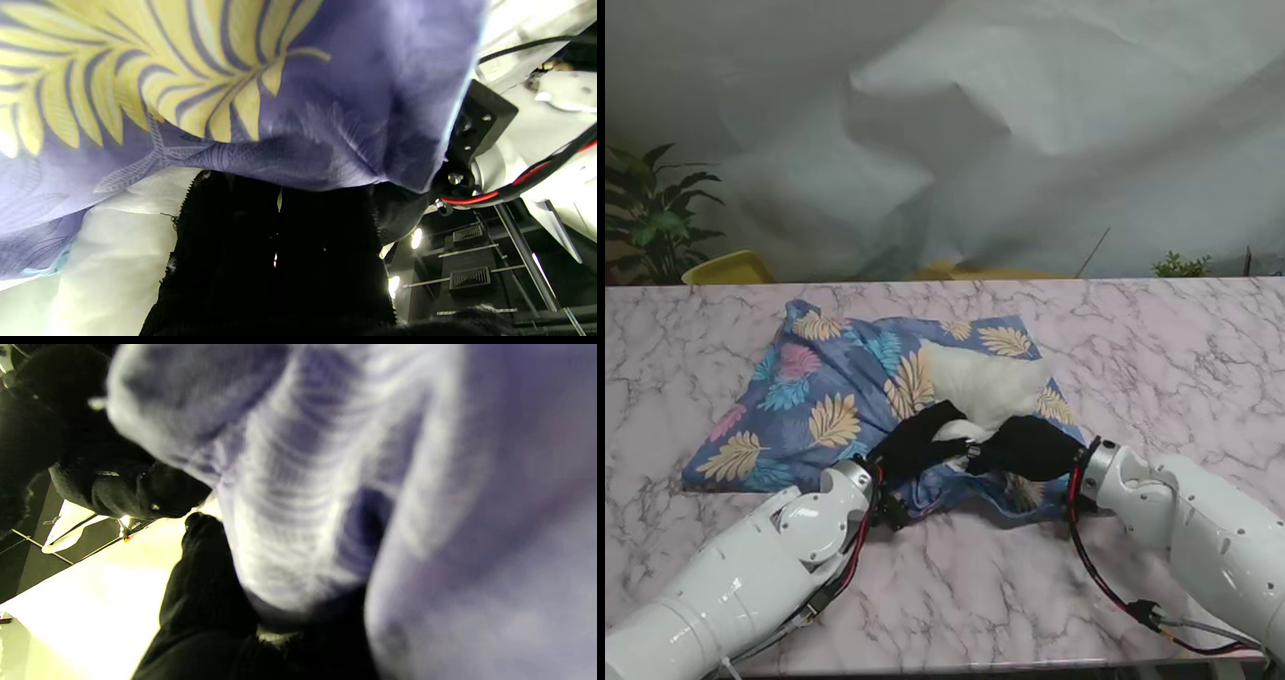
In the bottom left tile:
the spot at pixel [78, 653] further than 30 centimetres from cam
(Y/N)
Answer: Y
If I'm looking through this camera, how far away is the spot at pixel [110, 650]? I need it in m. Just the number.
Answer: 0.746
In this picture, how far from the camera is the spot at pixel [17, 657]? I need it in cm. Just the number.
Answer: 80.2
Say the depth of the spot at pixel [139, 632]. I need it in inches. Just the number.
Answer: 29.1
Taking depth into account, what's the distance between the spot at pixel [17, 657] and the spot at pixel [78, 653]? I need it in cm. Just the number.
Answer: 23.6
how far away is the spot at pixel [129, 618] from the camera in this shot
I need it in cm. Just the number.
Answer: 77.1
